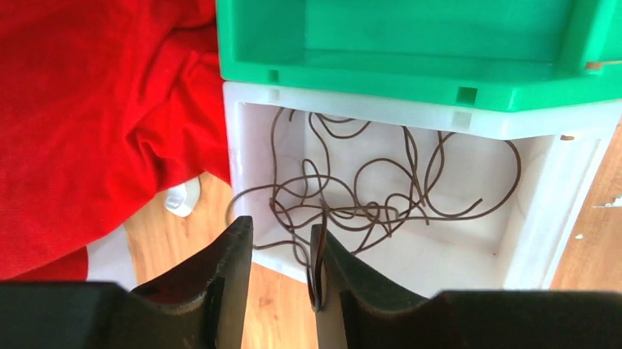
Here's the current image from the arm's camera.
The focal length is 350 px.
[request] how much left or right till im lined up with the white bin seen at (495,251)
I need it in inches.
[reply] 5.4 inches right.
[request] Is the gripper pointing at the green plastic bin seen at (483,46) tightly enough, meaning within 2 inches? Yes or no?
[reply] No.
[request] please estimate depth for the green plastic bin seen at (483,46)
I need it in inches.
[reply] About 7.4 inches.
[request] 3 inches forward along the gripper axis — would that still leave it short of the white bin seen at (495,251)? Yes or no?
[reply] No.
